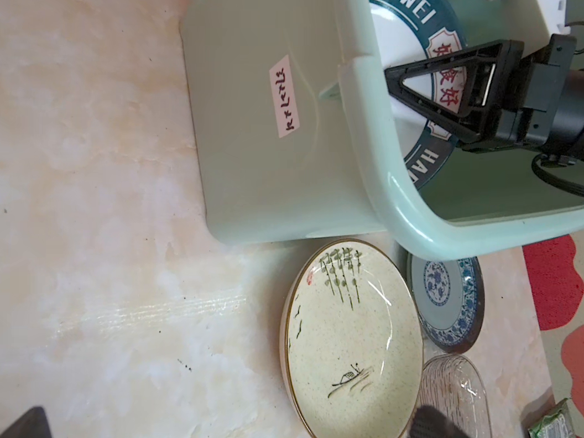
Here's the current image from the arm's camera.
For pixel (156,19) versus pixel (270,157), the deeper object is pixel (156,19).
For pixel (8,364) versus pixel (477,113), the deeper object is pixel (477,113).
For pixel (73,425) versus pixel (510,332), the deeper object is pixel (510,332).
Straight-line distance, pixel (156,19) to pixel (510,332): 60 centimeters.
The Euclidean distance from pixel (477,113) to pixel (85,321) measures 31 centimeters.
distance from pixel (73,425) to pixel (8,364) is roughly 6 centimeters
